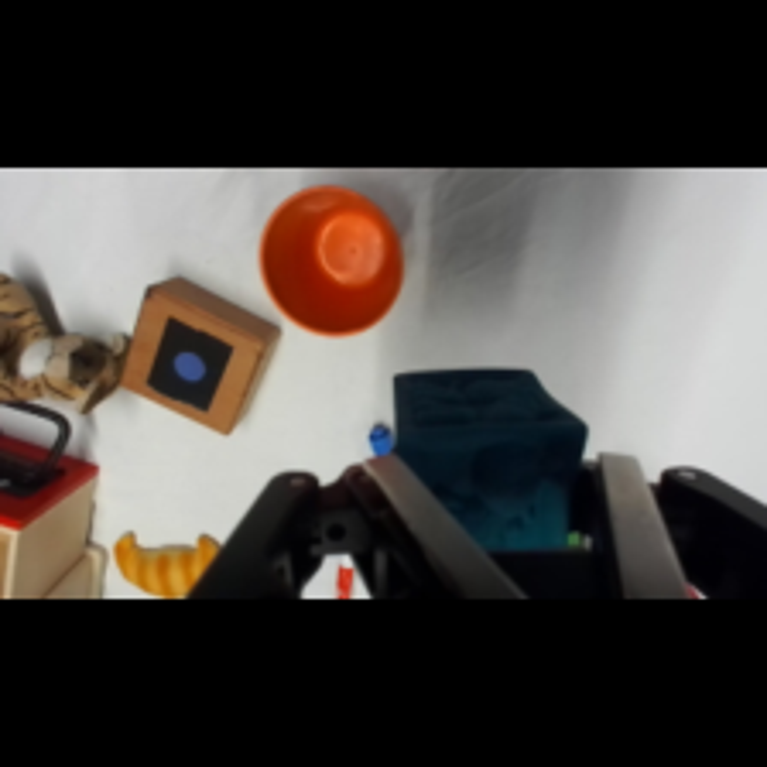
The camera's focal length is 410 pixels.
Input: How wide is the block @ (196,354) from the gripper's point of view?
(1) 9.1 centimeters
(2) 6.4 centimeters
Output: 1
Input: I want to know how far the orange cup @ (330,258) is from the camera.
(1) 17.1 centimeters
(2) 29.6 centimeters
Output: 2
